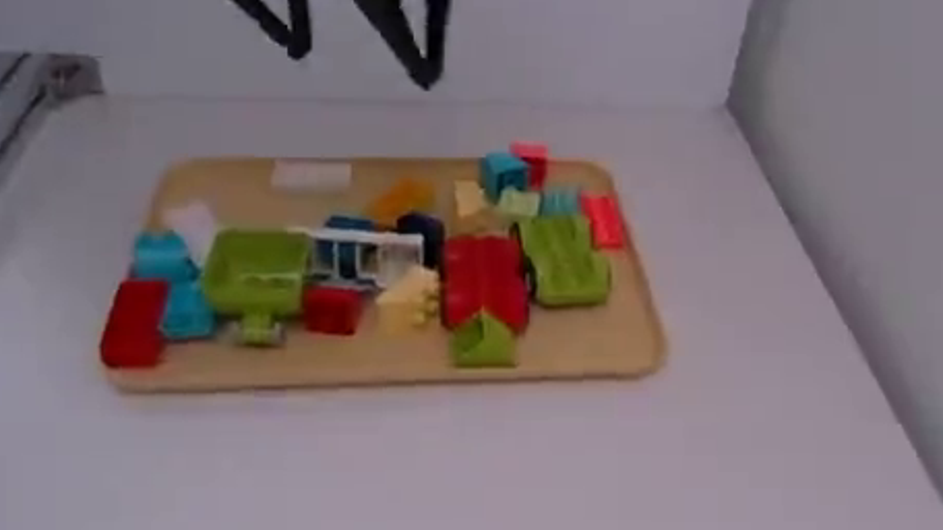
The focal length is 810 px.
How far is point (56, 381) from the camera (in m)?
0.514
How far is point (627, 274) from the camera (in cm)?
64.4
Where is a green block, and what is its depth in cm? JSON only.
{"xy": [480, 344], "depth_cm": 54.0}
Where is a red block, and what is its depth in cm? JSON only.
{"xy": [131, 336], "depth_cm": 51.9}
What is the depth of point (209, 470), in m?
0.477
